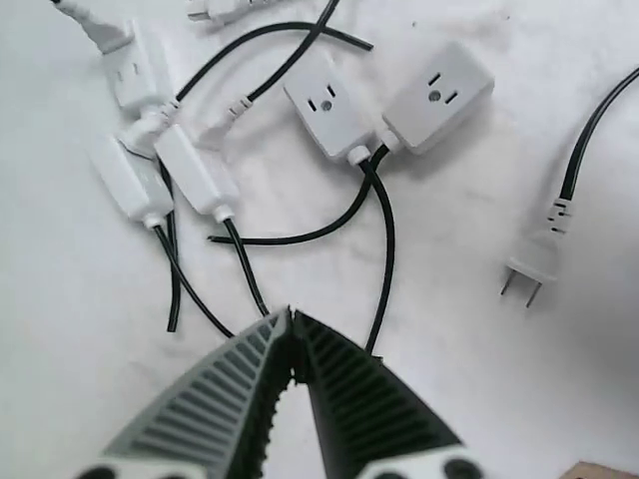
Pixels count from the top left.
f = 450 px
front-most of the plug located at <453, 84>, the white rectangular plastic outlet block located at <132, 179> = plug
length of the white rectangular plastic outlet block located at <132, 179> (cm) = 5.7
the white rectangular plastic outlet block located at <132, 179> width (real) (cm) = 3.0
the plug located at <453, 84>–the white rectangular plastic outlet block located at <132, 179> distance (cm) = 17.4
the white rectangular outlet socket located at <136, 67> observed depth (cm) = 25.8
